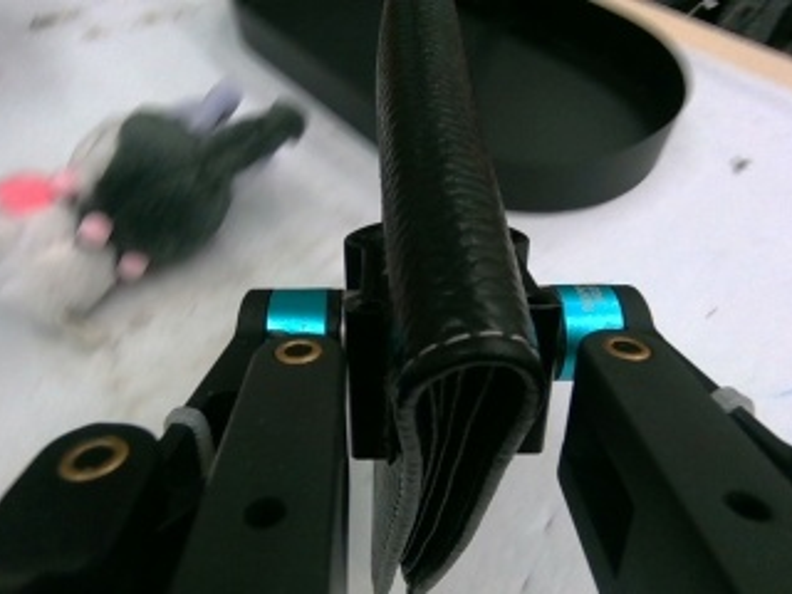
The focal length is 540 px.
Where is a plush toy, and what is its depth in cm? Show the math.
Pixel: (65, 231)
Edge pixels: (94, 132), (162, 266)
Apparent size = √((162 − 94)² + (266 − 132)²) = 150 px
True size ≈ 5.3 cm
Distance from the camera = focal length × true size ÷ apparent size = 540 × 5.3 ÷ 150 = 19.1 cm
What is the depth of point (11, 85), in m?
0.316
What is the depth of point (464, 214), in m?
0.088
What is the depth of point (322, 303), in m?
0.096
